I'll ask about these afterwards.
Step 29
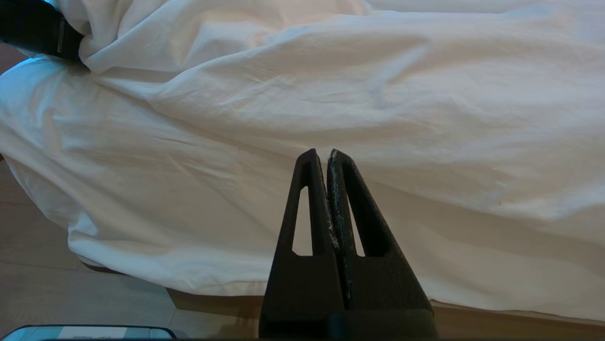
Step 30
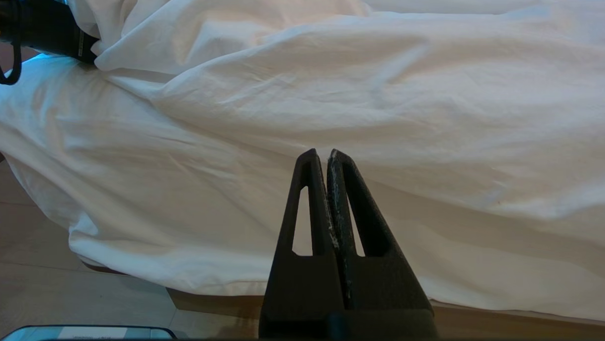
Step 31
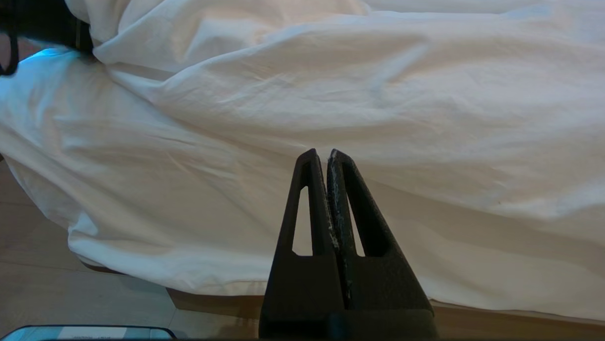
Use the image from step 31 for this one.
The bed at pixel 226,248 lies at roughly 463mm from the camera.
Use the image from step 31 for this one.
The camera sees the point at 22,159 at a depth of 407mm.
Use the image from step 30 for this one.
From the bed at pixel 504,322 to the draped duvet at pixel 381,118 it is 374mm.
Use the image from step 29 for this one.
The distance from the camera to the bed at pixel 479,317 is 443mm.
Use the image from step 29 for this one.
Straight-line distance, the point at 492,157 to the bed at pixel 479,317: 291mm.
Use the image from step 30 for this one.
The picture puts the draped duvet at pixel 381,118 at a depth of 285mm.
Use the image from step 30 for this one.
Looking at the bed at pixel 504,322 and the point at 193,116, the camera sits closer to the point at 193,116.
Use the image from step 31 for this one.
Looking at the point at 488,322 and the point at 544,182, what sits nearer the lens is the point at 544,182.
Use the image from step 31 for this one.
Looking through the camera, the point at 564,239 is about 338mm away.
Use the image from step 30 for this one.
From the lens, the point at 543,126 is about 266mm away.
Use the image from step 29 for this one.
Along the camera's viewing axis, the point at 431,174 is 293mm out.
